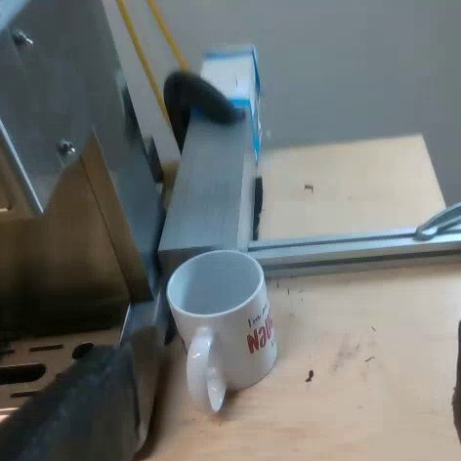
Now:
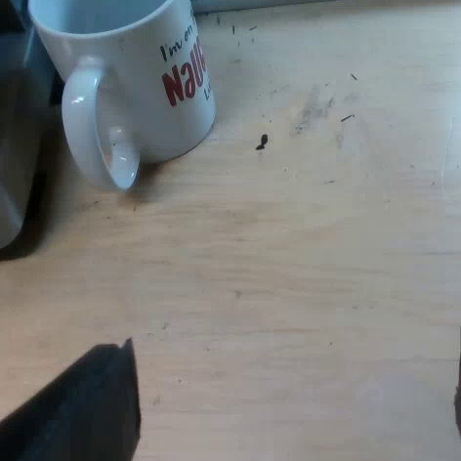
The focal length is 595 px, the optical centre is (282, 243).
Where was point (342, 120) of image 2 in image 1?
[366, 361]
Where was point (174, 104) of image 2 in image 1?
[252, 352]
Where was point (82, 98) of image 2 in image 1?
[199, 354]
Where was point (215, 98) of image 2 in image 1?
[277, 344]
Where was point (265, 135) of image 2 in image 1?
[311, 370]
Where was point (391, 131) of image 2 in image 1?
[401, 370]
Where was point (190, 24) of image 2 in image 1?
[266, 302]
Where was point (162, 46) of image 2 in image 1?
[249, 318]
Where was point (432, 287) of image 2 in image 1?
out of view
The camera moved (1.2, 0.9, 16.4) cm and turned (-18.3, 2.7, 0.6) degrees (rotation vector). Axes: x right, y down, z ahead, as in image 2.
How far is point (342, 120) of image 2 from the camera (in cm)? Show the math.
Match in image 1: (366, 361)
Lens distortion: small
Corrected for the turn = (366, 361) rotated by (18.3, -2.7, -0.6) degrees = (337, 168)
Parallax in y = 168 − 120 = 48 px
Pixels from centre = 168 − 243 = -75 px
Depth = (focal length × move down − pixels from centre × move ahead) / parallax = (595 × 0.9 − (-75) × 16.4) / 48 = (535.5 − (-1230)) / 48 = 1765.5 / 48 = 36.8 cm
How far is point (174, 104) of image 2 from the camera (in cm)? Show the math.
Match in image 1: (252, 352)
Lens distortion: small
Corrected for the turn = (252, 352) rotated by (18.3, -2.7, -0.6) degrees = (224, 161)
Parallax in y = 161 − 104 = 57 px
Pixels from centre = 161 − 243 = -82 px
Depth = (focal length × move down − pixels from centre × move ahead) / parallax = (595 × 0.9 − (-82) × 16.4) / 57 = (535.5 − (-1344.8)) / 57 = 1880.3 / 57 = 33.0 cm
